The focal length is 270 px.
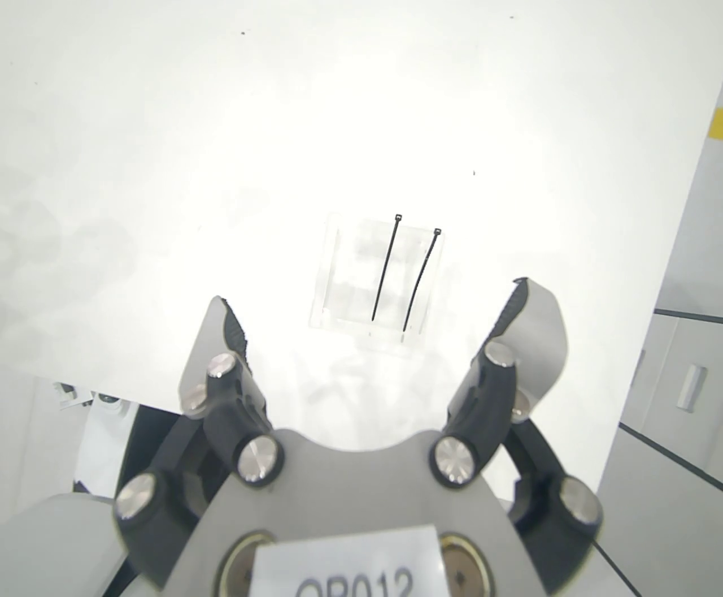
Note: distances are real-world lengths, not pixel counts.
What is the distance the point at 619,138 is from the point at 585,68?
69 millimetres

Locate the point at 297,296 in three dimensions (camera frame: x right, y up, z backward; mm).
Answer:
(-62, -11, -236)

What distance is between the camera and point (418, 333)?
0.234m

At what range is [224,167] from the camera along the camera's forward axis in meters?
0.234

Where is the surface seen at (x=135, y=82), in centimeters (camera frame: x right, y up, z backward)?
(-21.4, 18.7, -23.1)

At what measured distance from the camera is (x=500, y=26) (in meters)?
0.224

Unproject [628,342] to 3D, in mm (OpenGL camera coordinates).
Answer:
(236, -52, -230)

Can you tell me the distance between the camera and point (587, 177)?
0.227 meters

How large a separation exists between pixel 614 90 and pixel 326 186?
266mm

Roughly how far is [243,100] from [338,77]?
90 mm

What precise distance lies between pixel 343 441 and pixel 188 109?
0.341 metres

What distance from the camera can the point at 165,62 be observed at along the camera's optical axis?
0.230m

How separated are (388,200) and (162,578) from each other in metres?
0.239

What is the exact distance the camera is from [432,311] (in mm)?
234

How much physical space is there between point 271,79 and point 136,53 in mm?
128

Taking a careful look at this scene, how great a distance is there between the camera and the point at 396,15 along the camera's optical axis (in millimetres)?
226

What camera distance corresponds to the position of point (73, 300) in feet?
0.787

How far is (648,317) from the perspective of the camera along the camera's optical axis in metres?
0.229
